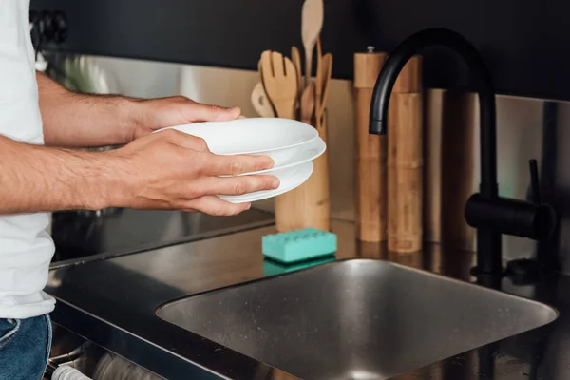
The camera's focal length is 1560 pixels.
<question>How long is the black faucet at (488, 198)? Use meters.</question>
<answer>About 0.323 m</answer>
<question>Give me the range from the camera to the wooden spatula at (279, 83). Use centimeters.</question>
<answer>About 219.4 cm</answer>
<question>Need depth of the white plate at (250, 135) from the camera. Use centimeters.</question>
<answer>About 186.3 cm</answer>
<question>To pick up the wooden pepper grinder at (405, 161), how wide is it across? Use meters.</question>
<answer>About 0.046 m</answer>
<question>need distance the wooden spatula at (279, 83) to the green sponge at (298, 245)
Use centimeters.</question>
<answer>About 24.2 cm</answer>
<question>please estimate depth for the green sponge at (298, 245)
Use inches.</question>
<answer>About 83.1 in</answer>
